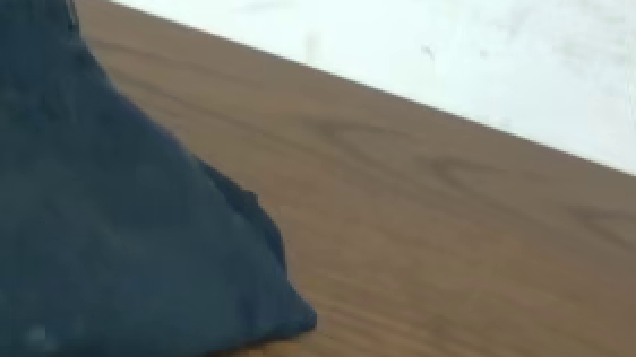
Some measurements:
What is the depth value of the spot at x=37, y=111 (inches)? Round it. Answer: roughly 12 inches
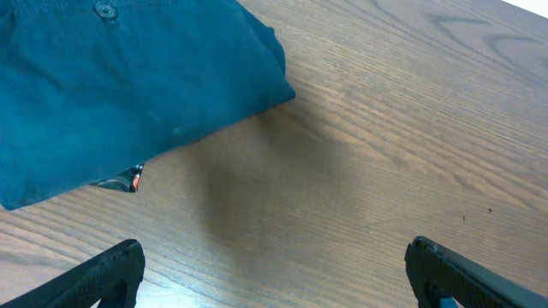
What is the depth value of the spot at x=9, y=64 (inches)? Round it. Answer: roughly 7 inches
